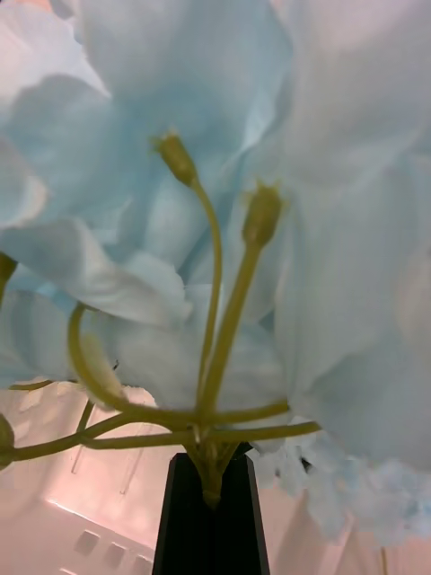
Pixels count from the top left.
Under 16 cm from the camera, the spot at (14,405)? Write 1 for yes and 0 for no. 0
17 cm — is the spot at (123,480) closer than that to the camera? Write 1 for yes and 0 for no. 0
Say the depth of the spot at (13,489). 28.0 cm
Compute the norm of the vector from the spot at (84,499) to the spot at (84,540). 3.0 cm
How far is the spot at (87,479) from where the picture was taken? 31.1 cm
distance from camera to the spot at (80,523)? 30.5 cm
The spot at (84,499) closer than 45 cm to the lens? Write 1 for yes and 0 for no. 1
